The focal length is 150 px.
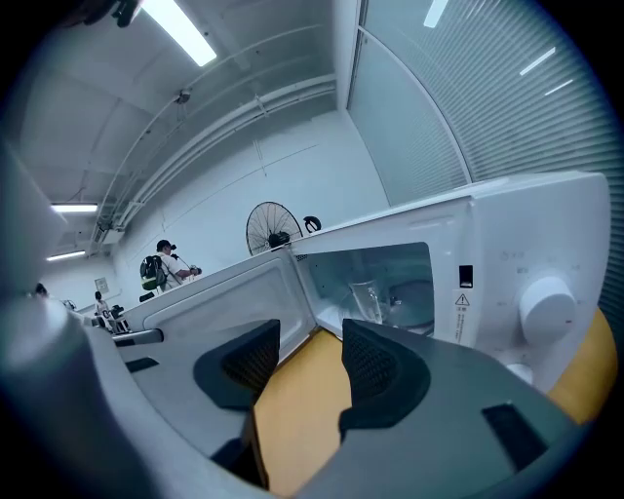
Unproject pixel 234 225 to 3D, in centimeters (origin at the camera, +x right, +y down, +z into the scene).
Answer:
(-112.3, -29.7, 205.2)

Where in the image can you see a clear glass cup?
[369,298]

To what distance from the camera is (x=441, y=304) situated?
0.354 ft

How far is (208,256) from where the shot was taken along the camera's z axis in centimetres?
217.5

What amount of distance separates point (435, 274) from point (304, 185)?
1.925m

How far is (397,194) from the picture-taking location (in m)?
1.277

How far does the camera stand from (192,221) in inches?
85.14

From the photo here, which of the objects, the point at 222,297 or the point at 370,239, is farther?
the point at 222,297

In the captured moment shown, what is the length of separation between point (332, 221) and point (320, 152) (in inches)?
37.49

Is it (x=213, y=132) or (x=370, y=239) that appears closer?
(x=370, y=239)

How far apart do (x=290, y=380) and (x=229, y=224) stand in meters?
2.248

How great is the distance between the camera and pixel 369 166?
162.7 cm

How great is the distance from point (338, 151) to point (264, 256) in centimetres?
194.1

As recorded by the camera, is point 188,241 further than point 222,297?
Yes

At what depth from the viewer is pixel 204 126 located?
62.60 inches

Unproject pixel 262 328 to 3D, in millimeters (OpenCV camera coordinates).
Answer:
(-29, 52, 82)

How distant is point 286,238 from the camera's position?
1.374 meters

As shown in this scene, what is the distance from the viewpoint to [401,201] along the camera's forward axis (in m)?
1.255
